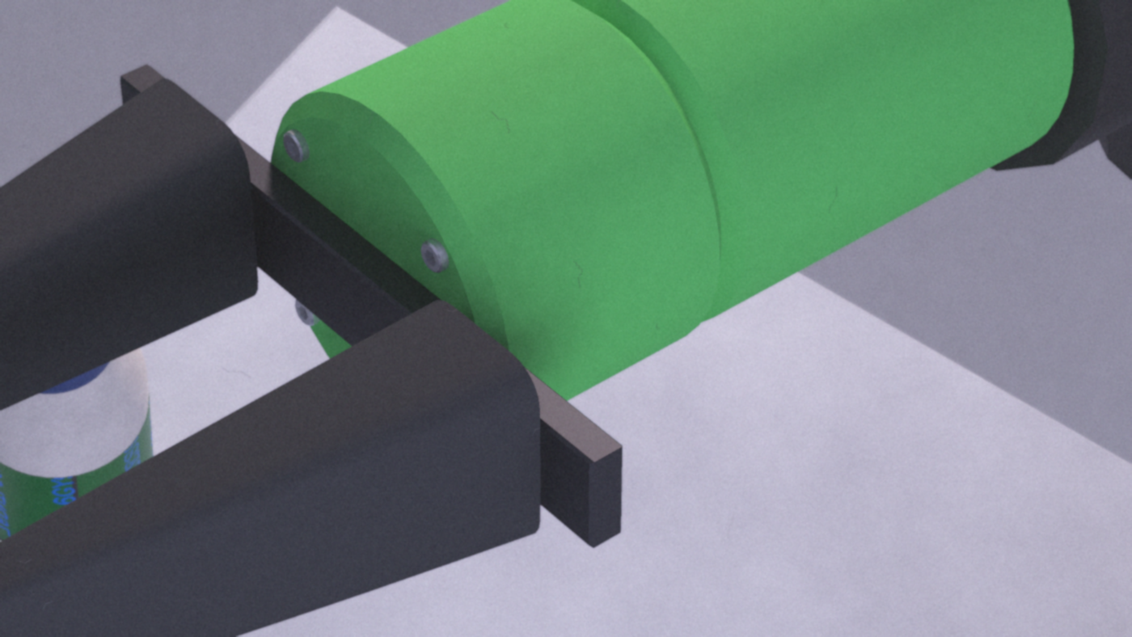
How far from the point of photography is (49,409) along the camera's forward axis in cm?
73.6

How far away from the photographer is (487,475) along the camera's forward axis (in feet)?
1.442

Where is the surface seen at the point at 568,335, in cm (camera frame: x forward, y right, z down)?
(46.3, 0.0, 0.3)

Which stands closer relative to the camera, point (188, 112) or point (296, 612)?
point (296, 612)

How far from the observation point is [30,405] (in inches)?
28.98

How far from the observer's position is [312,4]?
6.868 feet

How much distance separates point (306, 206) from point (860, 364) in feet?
1.309

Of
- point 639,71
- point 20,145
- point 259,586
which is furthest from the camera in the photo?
point 20,145

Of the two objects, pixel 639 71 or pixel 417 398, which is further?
pixel 639 71

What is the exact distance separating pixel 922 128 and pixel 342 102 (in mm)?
95

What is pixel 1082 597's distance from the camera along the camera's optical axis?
0.820 m

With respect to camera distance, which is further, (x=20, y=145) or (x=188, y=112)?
(x=20, y=145)

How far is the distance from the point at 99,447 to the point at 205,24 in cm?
135.5

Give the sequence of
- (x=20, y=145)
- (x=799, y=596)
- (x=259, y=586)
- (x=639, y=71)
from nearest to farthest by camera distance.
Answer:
(x=259, y=586) → (x=639, y=71) → (x=799, y=596) → (x=20, y=145)

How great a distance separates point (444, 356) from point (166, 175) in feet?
0.199

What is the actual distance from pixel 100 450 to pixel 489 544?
0.316 m

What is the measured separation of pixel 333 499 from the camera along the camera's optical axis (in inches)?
16.81

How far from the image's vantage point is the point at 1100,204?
204.8cm

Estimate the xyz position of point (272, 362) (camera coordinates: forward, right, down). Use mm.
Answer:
(842, -78, 12)

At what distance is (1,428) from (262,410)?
32.5 centimetres

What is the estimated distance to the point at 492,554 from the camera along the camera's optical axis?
814 millimetres

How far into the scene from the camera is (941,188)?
51.5 cm

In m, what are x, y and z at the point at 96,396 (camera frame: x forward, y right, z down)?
(0.740, -0.110, 0.018)
